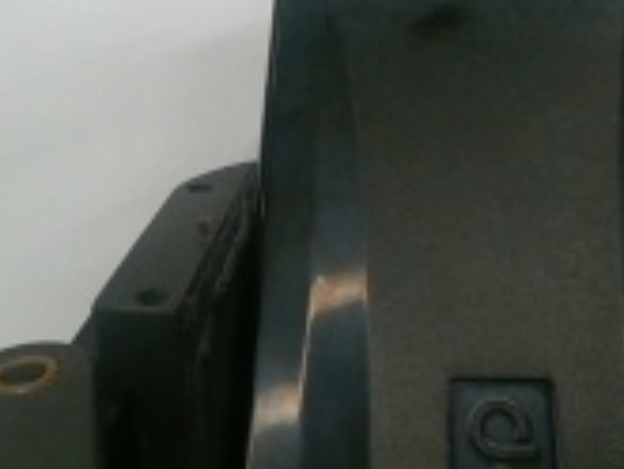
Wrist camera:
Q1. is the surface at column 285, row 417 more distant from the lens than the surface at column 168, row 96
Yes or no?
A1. no

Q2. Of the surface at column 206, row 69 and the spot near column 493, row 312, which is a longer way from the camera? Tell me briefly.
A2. Farther: the surface at column 206, row 69

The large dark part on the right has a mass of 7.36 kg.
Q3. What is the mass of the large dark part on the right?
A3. 7.36 kg

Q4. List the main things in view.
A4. Large dark panel, black block with holes, rounded part with a brass-coloured ring, pale background

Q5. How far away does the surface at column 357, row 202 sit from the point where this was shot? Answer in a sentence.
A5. I'd say 8.8 cm.

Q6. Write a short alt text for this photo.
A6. Close-up of dark mechanical parts in front of a plain pale background.

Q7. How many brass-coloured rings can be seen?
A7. One

